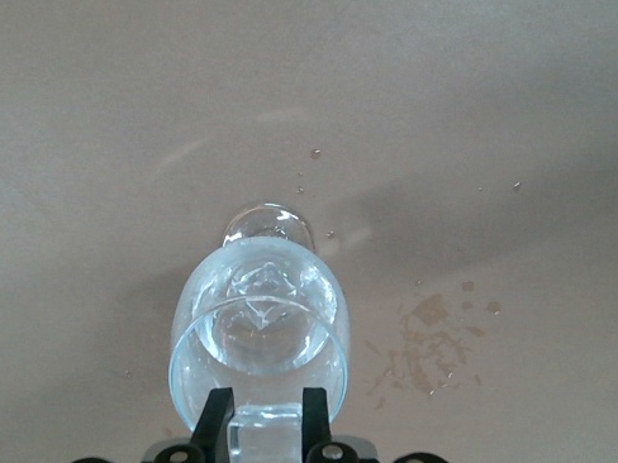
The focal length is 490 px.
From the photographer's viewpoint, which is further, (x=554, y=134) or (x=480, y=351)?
(x=480, y=351)

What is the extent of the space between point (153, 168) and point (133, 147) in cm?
2.0

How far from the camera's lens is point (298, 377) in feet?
0.81

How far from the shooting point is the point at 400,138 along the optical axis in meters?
0.35

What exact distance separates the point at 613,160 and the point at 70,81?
1.299ft

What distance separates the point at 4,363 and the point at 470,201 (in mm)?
377

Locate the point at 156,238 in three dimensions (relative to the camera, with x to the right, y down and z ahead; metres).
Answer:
(-0.112, 0.005, 0.358)

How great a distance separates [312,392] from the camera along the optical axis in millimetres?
153

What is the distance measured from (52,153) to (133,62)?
0.285ft

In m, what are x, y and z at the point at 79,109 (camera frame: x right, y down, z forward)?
(-0.160, -0.085, 0.338)

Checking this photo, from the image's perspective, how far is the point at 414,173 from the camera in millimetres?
360

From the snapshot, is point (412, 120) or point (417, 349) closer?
point (412, 120)

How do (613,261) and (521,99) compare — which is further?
(613,261)

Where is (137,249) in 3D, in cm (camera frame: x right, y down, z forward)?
(-12.7, 1.4, 35.9)

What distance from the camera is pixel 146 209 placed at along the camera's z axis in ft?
1.16

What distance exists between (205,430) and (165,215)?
24.8cm

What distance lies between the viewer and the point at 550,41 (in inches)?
13.70

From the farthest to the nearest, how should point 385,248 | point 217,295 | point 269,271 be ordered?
1. point 385,248
2. point 269,271
3. point 217,295

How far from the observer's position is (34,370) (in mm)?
373

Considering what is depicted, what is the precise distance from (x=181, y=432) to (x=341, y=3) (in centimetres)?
34.6

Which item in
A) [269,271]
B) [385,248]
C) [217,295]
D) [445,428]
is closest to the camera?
[217,295]

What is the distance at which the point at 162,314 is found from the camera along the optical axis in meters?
0.37

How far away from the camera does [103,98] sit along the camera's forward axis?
0.34m
